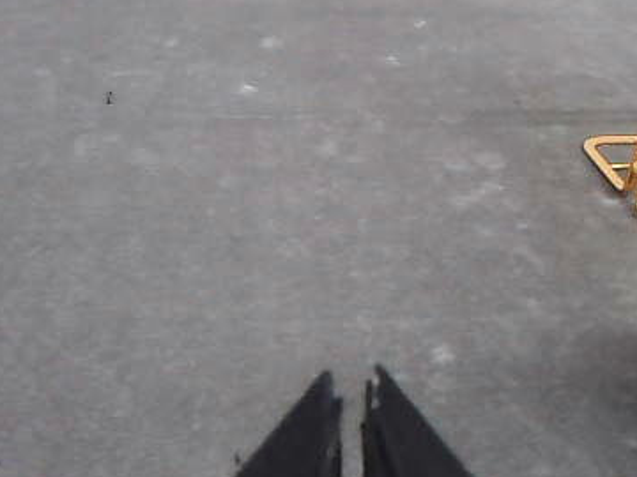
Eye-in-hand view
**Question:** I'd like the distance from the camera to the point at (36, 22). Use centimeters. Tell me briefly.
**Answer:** The distance between the lens and the point at (36, 22) is 53.5 centimeters.

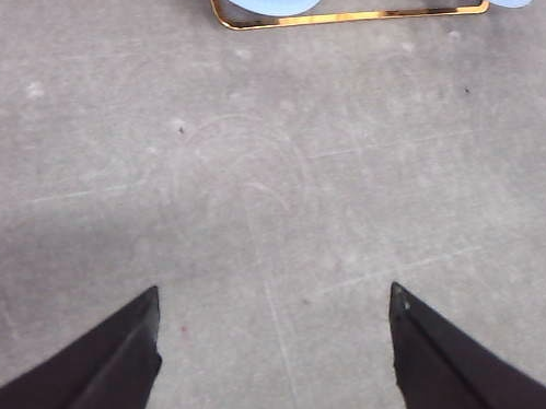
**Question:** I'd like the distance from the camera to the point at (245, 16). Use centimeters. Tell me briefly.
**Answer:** The distance between the lens and the point at (245, 16) is 32.6 centimeters.

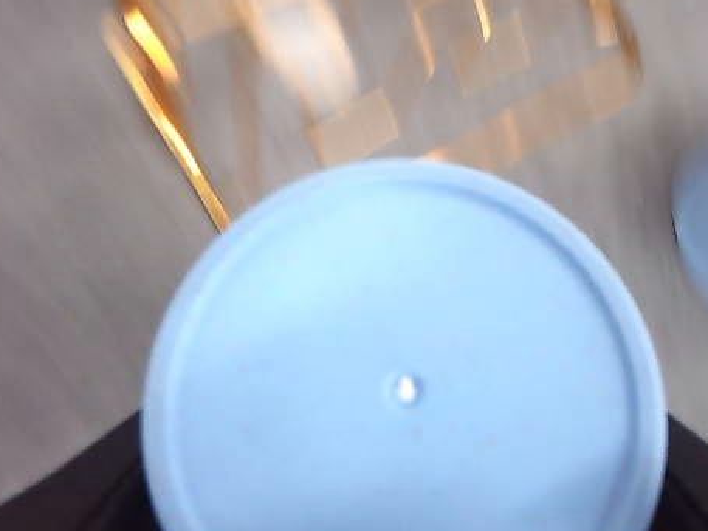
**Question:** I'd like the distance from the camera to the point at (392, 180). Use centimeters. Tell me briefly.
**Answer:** The distance between the lens and the point at (392, 180) is 8.5 centimeters.

